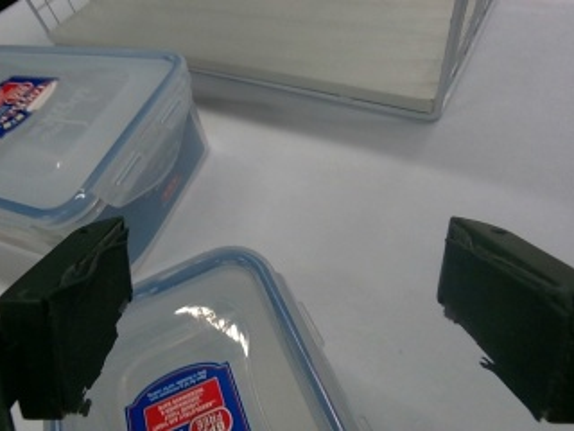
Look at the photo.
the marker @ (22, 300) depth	not visible
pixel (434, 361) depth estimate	0.168 m
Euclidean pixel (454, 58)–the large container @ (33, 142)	0.237 m
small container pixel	(230, 369)
